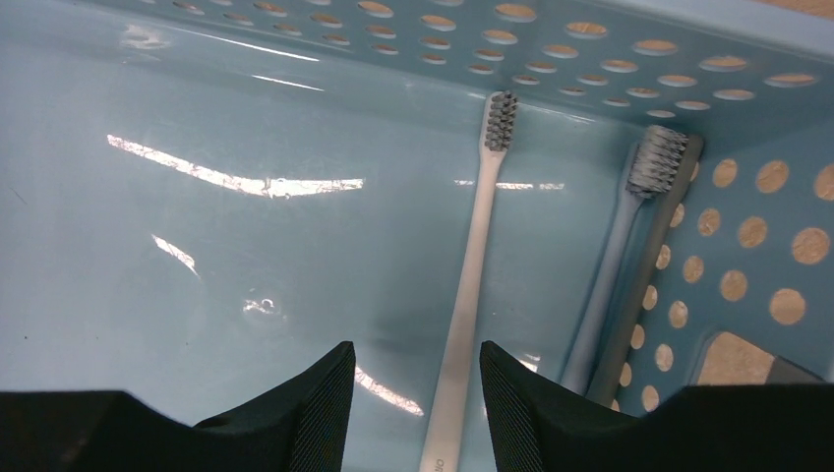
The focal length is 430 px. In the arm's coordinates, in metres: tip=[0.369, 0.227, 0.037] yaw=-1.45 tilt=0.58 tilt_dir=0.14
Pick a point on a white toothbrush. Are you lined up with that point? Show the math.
White toothbrush: pixel (472, 258)
Going straight down, the gripper lands at: (418, 323)
Error right in the image ≈ 0.020 m
Error up in the image ≈ 0.027 m
Image right, in the arm's axes = (cos(yaw), sin(yaw)) = (cos(-1.45), sin(-1.45)) = (0.121, -0.993)
Image up, in the arm's axes = (-sin(yaw), cos(yaw)) = (0.993, 0.121)
Move = error right × image right + error up × image up = 0.020 × (0.121, -0.993) + 0.027 × (0.993, 0.121) = (0.029, -0.017) m
Goal = tip + move = (0.369, 0.227) + (0.029, -0.017) = (0.398, 0.210) m
Length of the move = √(0.029² + (-0.017)²) = 0.034 m
Lined up (within 0.02 m)? 0.034 ≥ 0.02, so no
